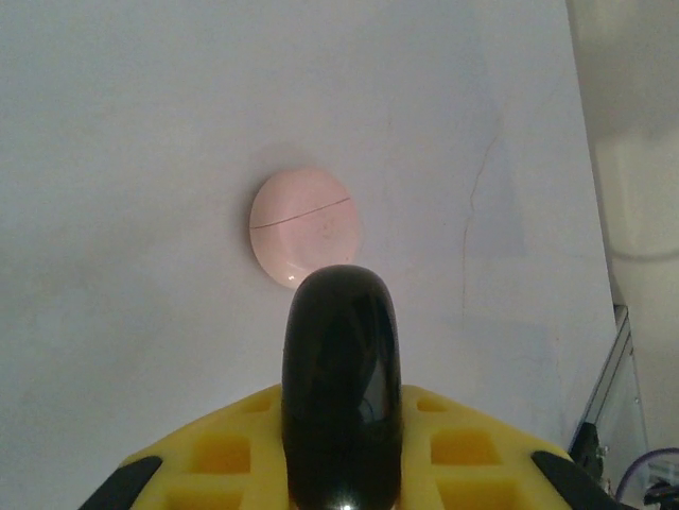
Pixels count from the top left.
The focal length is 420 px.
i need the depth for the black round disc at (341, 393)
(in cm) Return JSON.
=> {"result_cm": 6.1}
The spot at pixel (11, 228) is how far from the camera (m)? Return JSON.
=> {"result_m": 0.113}
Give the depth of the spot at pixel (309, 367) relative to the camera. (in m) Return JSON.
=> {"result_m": 0.063}
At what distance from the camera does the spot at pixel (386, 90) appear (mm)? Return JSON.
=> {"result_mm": 225}
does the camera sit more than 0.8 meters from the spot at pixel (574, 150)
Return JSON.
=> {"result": false}
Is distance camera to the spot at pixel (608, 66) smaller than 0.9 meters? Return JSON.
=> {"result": true}
